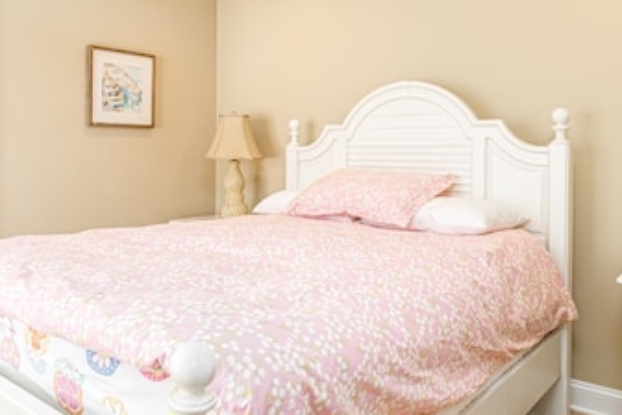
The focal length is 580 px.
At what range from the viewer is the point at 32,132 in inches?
121

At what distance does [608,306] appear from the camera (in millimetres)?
2706

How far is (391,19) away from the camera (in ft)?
10.7

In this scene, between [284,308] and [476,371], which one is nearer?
[284,308]

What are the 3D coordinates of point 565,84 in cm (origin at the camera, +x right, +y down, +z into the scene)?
(119, -58, 272)

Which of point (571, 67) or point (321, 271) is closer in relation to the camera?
point (321, 271)

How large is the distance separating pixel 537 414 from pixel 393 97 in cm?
167

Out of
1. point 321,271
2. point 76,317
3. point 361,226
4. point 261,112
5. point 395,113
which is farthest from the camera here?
point 261,112

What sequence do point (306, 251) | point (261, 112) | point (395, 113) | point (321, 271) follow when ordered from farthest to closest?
point (261, 112) → point (395, 113) → point (306, 251) → point (321, 271)

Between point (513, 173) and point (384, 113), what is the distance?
771 mm

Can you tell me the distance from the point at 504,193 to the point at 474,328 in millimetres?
1221

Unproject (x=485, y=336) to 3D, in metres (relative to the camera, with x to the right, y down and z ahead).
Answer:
(0.52, 0.38, 1.80)

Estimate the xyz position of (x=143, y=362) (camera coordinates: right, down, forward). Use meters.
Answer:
(-0.32, 0.29, 1.09)

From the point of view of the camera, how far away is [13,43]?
294 centimetres

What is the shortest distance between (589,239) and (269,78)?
216 cm

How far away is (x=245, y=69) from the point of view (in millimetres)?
3953

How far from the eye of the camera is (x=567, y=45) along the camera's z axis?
2699mm

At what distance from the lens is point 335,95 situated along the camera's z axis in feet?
11.6

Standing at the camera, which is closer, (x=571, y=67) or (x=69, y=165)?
(x=571, y=67)

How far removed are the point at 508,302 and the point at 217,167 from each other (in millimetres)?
2623

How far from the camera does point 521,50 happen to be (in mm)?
2833

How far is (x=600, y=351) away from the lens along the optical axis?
9.00ft

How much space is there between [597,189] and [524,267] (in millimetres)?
753
